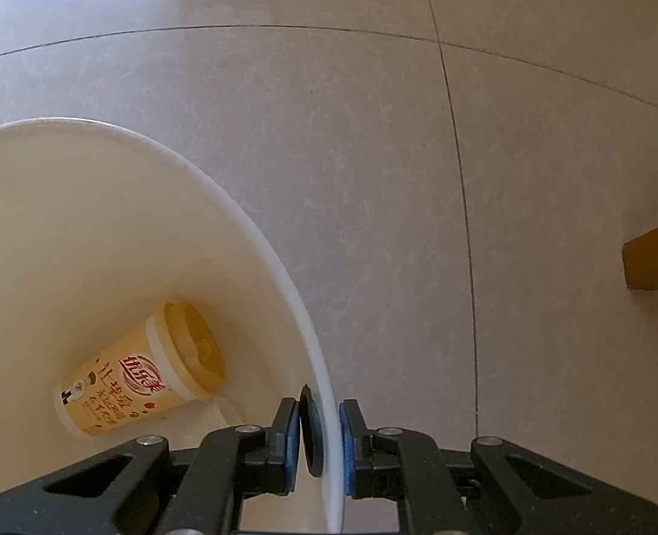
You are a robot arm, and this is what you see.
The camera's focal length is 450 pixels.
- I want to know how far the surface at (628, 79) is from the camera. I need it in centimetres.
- 53.6 cm
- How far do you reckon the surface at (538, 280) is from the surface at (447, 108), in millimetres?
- 198 mm
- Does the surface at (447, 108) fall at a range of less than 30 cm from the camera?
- no
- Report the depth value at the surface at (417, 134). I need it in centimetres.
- 43.4 cm
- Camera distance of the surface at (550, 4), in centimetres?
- 53.3 cm
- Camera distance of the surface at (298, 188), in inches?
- 15.9 in
